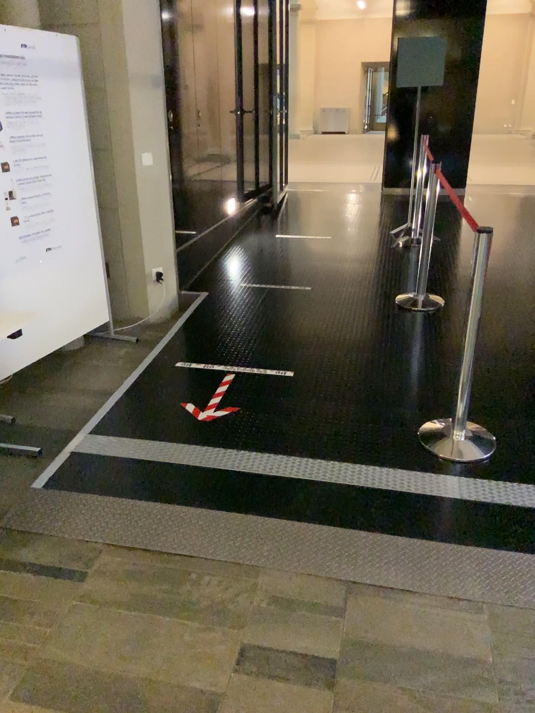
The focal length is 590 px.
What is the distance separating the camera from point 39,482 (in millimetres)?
2605

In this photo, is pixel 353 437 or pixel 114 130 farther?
pixel 114 130

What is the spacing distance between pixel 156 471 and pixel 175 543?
483 millimetres

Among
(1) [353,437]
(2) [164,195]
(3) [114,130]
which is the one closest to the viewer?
(1) [353,437]

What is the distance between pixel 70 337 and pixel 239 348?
43.9 inches

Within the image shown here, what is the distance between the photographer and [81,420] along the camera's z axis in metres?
3.12

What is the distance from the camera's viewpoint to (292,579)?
6.79 ft

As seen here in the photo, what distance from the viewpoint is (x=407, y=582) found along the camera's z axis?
2055mm

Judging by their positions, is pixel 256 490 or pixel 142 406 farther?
pixel 142 406

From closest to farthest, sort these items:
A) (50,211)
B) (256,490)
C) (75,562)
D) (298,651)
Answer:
(298,651)
(75,562)
(256,490)
(50,211)

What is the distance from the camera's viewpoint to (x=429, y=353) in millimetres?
3631

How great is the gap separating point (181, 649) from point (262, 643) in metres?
0.25

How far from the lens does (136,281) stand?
4414 millimetres

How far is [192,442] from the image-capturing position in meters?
2.83

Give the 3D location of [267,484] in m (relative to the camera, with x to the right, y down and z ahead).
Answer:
(0.01, 0.59, 2.56)

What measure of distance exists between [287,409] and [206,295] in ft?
6.33

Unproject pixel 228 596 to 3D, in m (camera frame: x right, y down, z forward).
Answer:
(-0.13, 0.84, 2.00)

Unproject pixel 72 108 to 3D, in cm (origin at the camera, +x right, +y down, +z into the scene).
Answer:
(-118, -146, 359)

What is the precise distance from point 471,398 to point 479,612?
1.41 m

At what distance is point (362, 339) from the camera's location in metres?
3.96

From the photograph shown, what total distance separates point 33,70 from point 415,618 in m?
3.24

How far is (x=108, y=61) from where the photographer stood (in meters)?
3.89

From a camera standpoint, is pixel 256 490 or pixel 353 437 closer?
pixel 256 490
